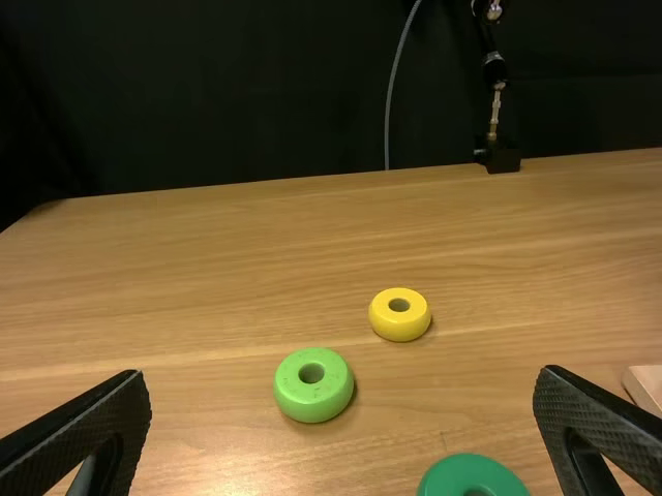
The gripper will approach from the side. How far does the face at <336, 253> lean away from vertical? 90°.
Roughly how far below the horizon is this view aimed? 32°.
